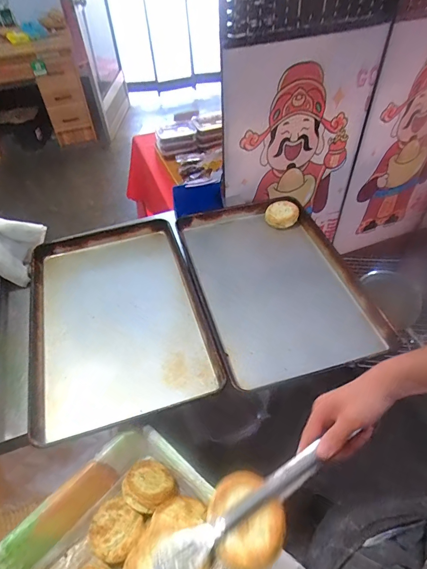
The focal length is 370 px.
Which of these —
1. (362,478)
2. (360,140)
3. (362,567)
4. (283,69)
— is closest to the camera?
(362,567)

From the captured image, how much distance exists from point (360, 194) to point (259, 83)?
27.88 inches

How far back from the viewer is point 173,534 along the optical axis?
455 mm

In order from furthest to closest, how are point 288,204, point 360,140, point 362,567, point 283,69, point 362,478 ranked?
point 362,478 → point 360,140 → point 288,204 → point 283,69 → point 362,567

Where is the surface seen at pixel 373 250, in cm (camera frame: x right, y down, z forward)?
(75.5, -16.2, 173.3)

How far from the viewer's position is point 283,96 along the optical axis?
1.069 metres

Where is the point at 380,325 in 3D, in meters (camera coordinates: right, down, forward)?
(0.401, 0.100, 0.885)

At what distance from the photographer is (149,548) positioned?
44.7cm

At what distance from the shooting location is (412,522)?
1.420 feet

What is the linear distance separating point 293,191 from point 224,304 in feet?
2.051

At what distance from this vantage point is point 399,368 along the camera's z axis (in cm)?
48.8

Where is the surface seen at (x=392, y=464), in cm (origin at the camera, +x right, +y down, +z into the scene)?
(76.2, 76.4, 156.6)

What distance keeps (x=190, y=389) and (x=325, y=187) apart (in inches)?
38.07

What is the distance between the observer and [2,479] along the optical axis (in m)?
1.170

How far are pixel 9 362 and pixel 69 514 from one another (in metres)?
0.388

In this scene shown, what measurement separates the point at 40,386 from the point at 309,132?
1066 mm

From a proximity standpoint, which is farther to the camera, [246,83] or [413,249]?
[413,249]

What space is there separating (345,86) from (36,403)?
1188mm

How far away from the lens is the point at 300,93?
107.4 centimetres

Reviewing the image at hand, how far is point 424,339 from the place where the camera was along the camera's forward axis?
1.427 m

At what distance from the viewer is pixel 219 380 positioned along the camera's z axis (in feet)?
2.594

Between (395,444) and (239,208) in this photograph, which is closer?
(239,208)

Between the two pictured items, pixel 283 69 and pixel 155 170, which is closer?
pixel 283 69
